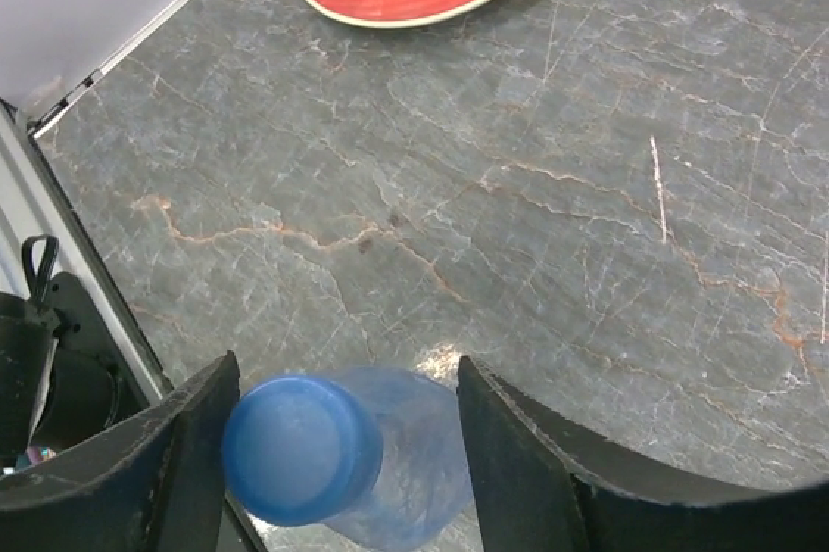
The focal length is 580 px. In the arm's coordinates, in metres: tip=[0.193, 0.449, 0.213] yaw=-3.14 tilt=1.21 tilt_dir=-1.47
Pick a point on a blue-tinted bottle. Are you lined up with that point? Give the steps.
Blue-tinted bottle: at (354, 451)
Where the gripper would land if lowered straight down: (446, 436)
Error right in the image ≈ 0.007 m (measured in the arm's xy plane; from this camera angle, the point appears left of the landing spot)
Error up in the image ≈ -0.022 m
Image right, in the arm's axes = (cos(yaw), sin(yaw)) = (cos(-3.14), sin(-3.14)) = (-1.000, -0.002)
Image up, in the arm's axes = (-sin(yaw), cos(yaw)) = (0.002, -1.000)
Move = error right · image right + error up · image up = 0.007 · (-1.000, -0.002) + (-0.022) · (0.002, -1.000) = (-0.007, 0.022) m
Goal = tip + move = (0.193, 0.449) + (-0.007, 0.022) = (0.186, 0.471) m
Length of the move = √((-0.007)² + 0.022²) = 0.023 m
Lined up (within 0.02 m)? 0.023 ≥ 0.02, so no
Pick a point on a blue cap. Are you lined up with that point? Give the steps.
Blue cap: at (302, 445)
Where the gripper would land if lowered straight down: (446, 436)
Error right in the image ≈ -0.003 m
Error up in the image ≈ -0.021 m
Image right, in the arm's axes = (cos(yaw), sin(yaw)) = (cos(-3.14), sin(-3.14)) = (-1.000, -0.002)
Image up, in the arm's axes = (-sin(yaw), cos(yaw)) = (0.002, -1.000)
Move = error right · image right + error up · image up = -0.003 · (-1.000, -0.002) + (-0.021) · (0.002, -1.000) = (0.003, 0.021) m
Goal = tip + move = (0.193, 0.449) + (0.003, 0.021) = (0.196, 0.470) m
Length of the move = √(0.003² + 0.021²) = 0.021 m
Lined up (within 0.02 m)? 0.021 ≥ 0.02, so no
